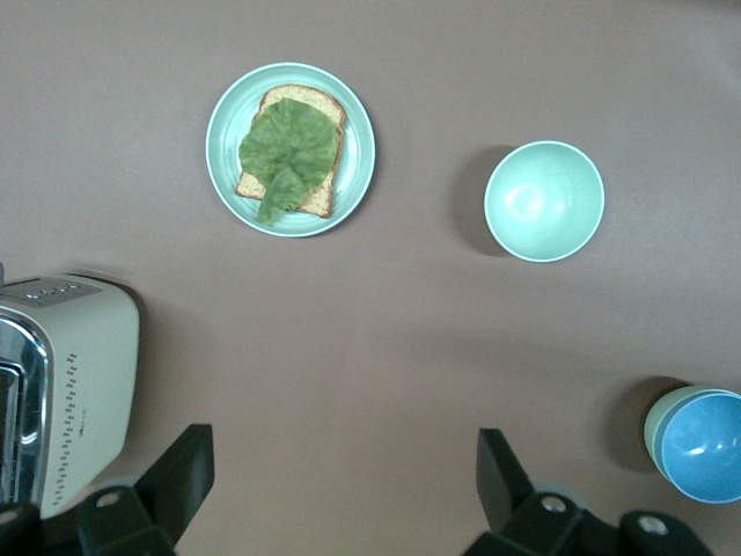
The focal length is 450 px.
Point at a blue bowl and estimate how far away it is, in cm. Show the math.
Position in the image: (698, 448)
Endpoints: (698, 396), (698, 500)
Size in the image = 500 - 396 = 104 px
Real size ≈ 12.4 cm
Depth = focal length * real size / size in the image = 450 * 12.4 / 104 = 53.7 cm
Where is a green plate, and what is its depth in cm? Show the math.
Position in the image: (235, 110)
Endpoints: (290, 63), (290, 236)
Size in the image = 236 - 63 = 173 px
Real size ≈ 20.2 cm
Depth = focal length * real size / size in the image = 450 * 20.2 / 173 = 52.5 cm
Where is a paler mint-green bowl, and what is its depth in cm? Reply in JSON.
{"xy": [544, 199], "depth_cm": 54.5}
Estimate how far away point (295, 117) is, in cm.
51.6
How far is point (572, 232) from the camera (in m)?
0.526
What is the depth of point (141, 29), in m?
0.532
